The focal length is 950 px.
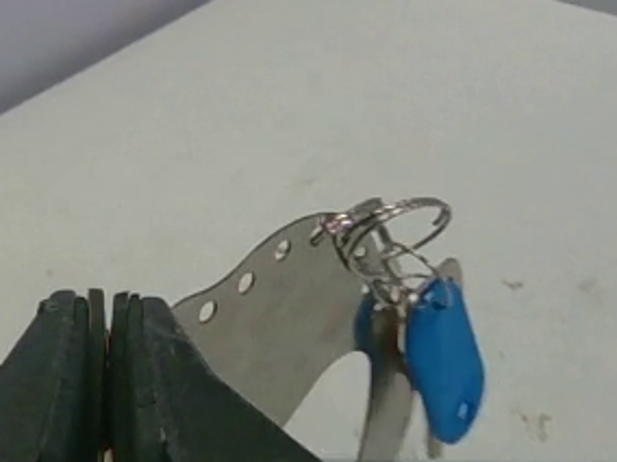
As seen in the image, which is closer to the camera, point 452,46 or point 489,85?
point 489,85

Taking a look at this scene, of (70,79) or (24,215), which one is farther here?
(70,79)

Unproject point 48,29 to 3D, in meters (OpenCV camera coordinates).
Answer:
(-0.229, -0.179, 0.804)

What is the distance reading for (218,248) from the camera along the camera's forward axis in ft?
1.98

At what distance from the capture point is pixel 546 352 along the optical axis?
505mm

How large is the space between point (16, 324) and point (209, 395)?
0.50 m

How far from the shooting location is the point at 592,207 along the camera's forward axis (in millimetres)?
590

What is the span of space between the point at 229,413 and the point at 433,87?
639mm

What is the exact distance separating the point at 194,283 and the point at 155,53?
1.063ft

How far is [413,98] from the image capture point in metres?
0.71

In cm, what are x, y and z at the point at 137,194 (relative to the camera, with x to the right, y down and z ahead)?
(-12.2, -2.6, 66.2)

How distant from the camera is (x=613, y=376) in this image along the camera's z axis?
48.9 centimetres

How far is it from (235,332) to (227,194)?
47.3cm

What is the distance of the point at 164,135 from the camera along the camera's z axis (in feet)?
2.35

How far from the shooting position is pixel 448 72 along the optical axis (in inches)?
28.74

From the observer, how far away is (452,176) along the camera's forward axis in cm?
63.0

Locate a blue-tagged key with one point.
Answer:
(444, 358)

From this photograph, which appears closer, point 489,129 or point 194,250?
point 194,250
